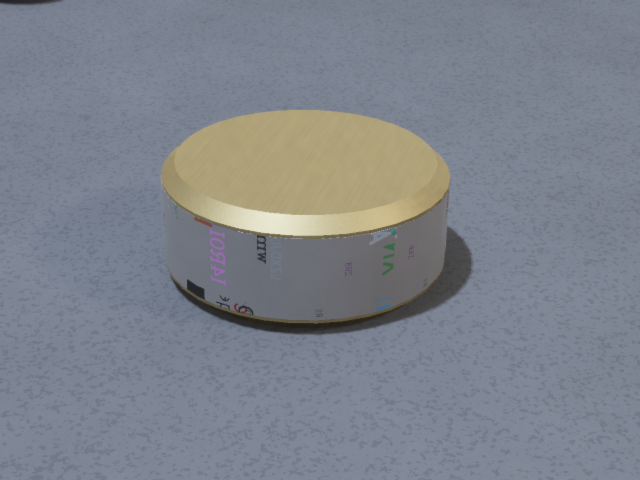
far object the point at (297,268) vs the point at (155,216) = the point at (155,216)
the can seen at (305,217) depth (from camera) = 314 millimetres
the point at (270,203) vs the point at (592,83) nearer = the point at (270,203)
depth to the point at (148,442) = 283 millimetres
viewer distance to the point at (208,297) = 332 millimetres
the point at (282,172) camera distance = 338 millimetres
